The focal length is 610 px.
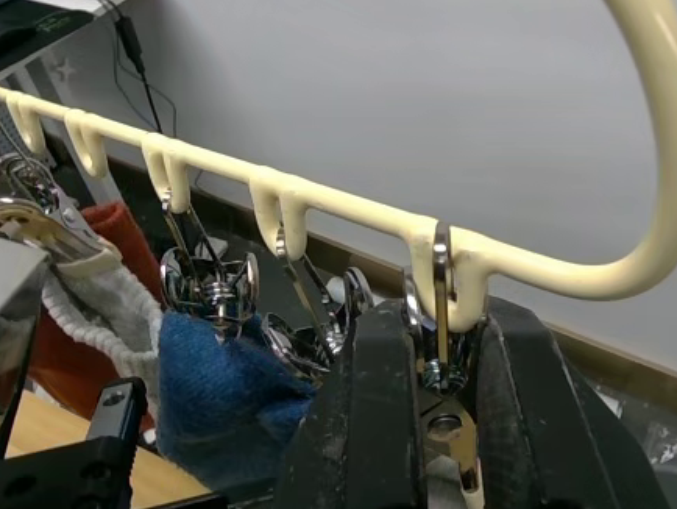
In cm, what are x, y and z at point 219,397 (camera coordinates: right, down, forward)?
(-2.6, 3.2, 13.8)

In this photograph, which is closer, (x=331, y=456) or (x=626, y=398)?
(x=331, y=456)

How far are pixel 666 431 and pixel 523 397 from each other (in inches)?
38.71

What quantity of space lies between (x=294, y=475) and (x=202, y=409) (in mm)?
83

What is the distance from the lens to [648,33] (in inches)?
2.46

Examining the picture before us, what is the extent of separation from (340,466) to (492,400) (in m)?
0.024

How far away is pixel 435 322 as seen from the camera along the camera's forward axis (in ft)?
0.296

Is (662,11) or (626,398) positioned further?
(626,398)

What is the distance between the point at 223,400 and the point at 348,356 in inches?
2.61

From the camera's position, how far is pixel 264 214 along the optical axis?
0.107m

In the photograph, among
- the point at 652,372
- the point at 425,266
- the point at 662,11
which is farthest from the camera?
the point at 652,372

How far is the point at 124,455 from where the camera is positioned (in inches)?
5.51

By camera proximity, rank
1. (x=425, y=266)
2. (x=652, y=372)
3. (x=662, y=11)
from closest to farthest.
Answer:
(x=662, y=11), (x=425, y=266), (x=652, y=372)

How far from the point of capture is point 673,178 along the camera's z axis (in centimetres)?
6.7

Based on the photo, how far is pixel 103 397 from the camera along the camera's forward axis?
0.485 feet

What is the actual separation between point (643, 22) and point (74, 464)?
13.3 cm

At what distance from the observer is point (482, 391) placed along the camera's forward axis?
0.263 feet

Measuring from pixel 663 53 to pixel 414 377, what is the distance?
0.046 metres

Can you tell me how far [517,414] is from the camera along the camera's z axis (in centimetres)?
6.7

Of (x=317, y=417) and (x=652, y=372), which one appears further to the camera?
(x=652, y=372)

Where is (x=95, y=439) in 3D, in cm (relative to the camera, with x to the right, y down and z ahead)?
(-5.4, 4.1, 14.1)

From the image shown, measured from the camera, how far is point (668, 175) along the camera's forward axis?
0.223 ft

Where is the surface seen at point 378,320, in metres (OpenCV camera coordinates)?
(0.005, 0.009, 0.083)
